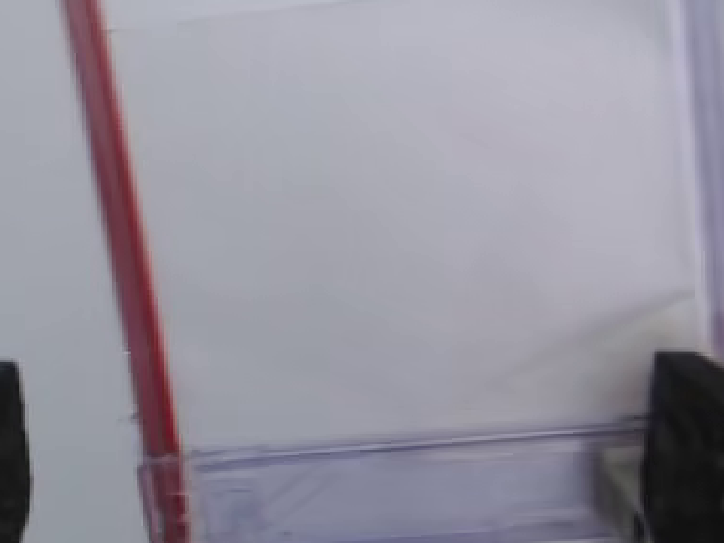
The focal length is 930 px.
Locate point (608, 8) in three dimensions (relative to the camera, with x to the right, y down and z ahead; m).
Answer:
(0.065, -0.070, 0.247)

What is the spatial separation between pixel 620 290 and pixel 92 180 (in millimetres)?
153

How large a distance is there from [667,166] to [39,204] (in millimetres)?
177

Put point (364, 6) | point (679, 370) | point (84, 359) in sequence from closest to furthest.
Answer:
point (679, 370)
point (364, 6)
point (84, 359)

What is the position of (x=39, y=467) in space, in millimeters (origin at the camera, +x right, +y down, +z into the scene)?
(-98, 59, 287)

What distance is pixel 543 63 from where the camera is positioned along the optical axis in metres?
0.251

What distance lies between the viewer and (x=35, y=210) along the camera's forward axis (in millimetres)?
266

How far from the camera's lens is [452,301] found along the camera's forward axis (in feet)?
0.883

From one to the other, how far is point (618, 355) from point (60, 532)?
17.6 cm

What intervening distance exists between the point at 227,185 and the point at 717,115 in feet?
0.443

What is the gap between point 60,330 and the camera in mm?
275

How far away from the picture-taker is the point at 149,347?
0.904 feet

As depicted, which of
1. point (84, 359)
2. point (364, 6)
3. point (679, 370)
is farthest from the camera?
point (84, 359)

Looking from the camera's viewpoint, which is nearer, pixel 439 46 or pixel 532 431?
pixel 439 46

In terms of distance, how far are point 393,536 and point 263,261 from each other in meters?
0.093

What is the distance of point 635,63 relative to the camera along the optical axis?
251 mm

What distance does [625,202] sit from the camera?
0.854ft

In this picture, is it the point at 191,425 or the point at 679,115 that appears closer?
the point at 679,115

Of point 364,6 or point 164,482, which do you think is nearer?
point 364,6

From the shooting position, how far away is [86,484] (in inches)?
11.32

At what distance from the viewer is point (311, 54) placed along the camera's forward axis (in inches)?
9.92

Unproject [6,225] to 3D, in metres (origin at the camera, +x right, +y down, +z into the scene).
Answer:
(-0.103, -0.013, 0.267)

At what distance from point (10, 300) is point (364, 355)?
10.5cm
